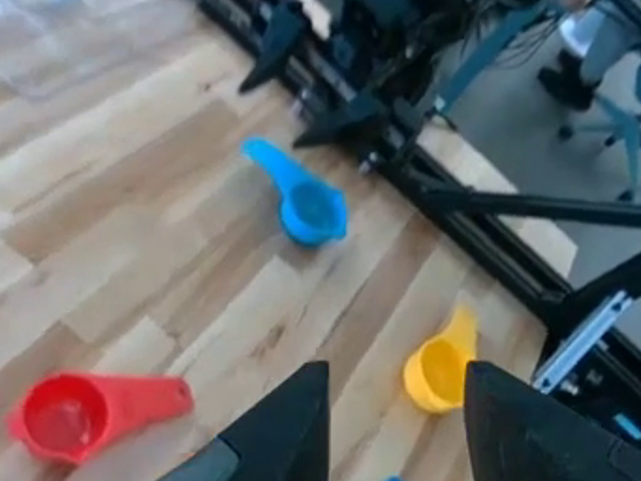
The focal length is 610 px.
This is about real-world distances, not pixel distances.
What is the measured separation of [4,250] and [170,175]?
17.0 cm

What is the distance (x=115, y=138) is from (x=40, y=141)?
0.222 ft

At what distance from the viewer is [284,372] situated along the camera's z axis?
21.60 inches

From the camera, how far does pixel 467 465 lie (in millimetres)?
589

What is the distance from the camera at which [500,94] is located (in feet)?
9.053

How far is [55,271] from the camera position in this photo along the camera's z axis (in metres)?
0.499

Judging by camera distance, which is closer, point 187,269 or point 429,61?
point 187,269

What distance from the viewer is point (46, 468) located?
420mm

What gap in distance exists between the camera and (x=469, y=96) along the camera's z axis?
260.5cm

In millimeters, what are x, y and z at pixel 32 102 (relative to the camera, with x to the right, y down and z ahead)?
(-260, -124, 573)

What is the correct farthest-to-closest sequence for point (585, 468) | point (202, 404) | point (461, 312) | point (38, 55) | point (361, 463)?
point (461, 312), point (38, 55), point (361, 463), point (202, 404), point (585, 468)

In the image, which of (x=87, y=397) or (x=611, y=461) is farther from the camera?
(x=87, y=397)

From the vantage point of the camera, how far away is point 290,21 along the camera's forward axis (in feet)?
1.687

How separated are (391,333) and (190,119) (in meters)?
0.308

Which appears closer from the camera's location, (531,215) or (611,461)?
(611,461)

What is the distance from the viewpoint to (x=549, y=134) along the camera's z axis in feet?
9.160

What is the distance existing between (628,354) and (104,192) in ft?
2.216

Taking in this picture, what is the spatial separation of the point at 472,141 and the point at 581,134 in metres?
0.836

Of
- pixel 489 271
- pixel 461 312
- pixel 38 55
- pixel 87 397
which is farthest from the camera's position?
pixel 489 271

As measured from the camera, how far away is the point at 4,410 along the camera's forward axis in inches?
16.84

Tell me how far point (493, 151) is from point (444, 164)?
176.7 centimetres

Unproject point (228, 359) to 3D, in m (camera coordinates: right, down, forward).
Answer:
(-0.080, 0.104, 0.529)

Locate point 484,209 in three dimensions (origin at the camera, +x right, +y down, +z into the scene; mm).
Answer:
(194, -36, 718)
